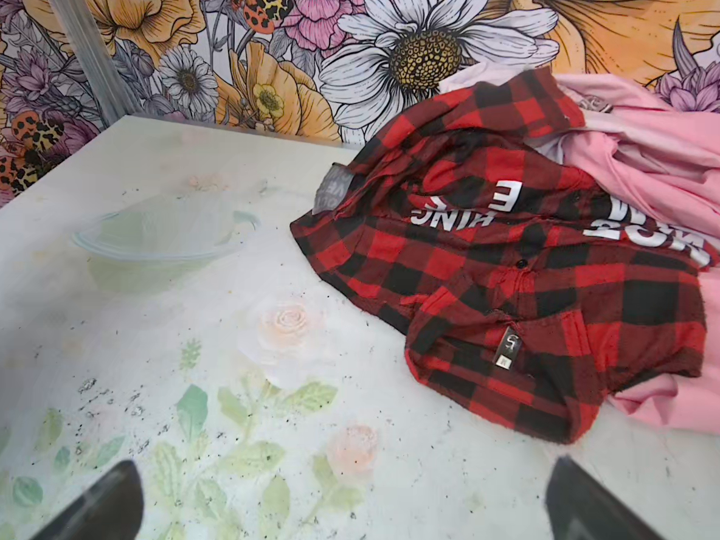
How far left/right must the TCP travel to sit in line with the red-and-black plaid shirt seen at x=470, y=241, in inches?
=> 5.9 right
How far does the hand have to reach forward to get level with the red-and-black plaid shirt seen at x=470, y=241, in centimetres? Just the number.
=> 35.0
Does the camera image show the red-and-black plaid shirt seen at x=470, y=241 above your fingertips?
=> yes
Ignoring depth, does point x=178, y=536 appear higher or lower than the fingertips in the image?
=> lower
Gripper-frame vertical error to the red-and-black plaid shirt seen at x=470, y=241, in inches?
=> 4.5 down
